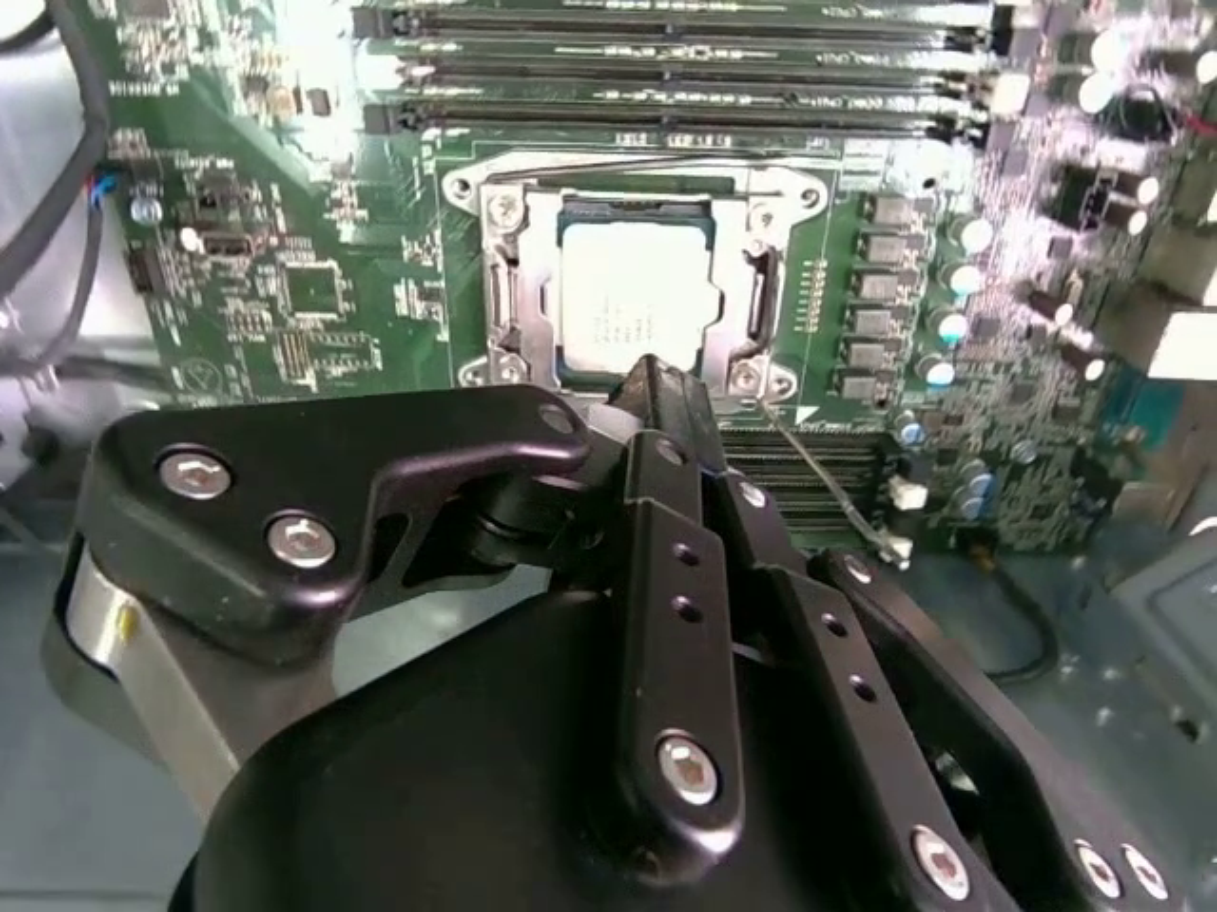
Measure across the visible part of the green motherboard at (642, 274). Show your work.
Physical size ≈ 29.1 cm
Edges: (132, 274), (1139, 274)
Size in pixels = 1139 - 132 = 1007 px
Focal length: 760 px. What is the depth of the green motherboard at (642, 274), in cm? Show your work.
Depth = focal length × physical size / size in pixels = 760 × 29.1 / 1007 = 22.0 cm
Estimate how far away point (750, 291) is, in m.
0.213
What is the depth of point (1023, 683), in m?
0.214
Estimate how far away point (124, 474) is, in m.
0.069
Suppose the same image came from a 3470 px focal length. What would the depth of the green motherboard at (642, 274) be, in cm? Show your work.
Depth = focal length × physical size / size in pixels = 3470 × 29.1 / 1007 = 100.3 cm
